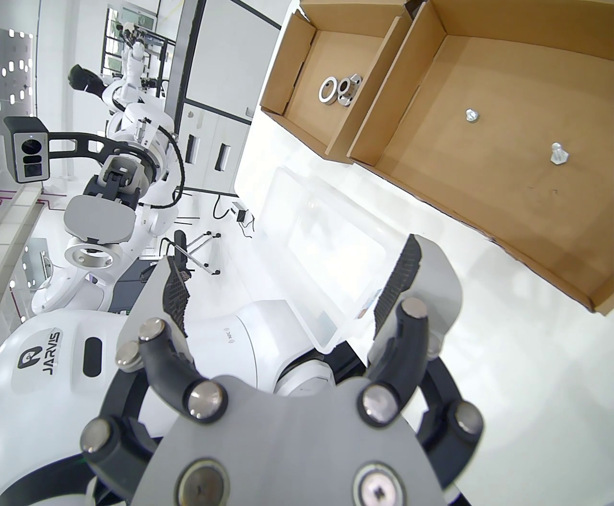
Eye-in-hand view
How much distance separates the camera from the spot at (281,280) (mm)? 438mm.
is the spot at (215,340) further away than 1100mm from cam No.
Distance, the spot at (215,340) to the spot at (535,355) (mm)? 481mm.
